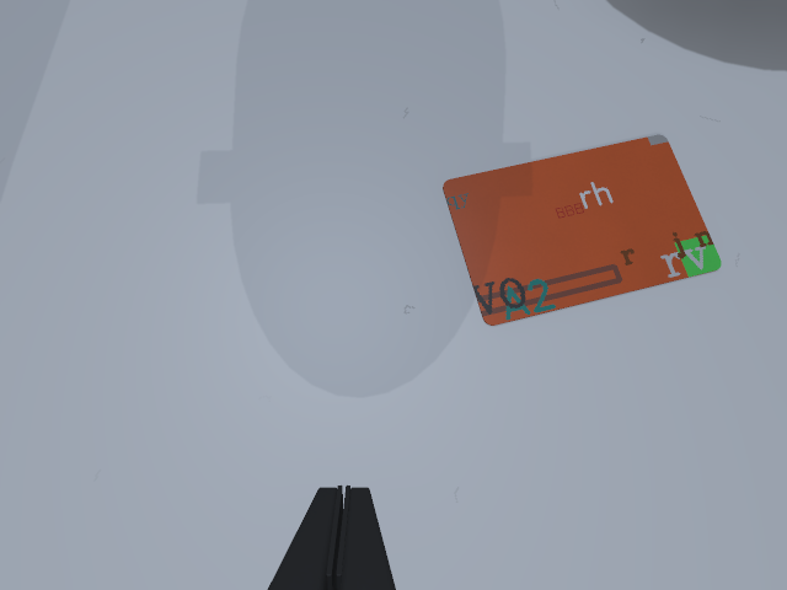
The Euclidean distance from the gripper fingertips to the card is 5 inches.
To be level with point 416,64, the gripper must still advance 5 inches.
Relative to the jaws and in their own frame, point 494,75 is 2 inches to the right, 4 inches up and 5 inches forward.
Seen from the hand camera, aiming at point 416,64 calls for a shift up.
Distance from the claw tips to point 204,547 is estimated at 2 inches.
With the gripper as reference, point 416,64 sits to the right.
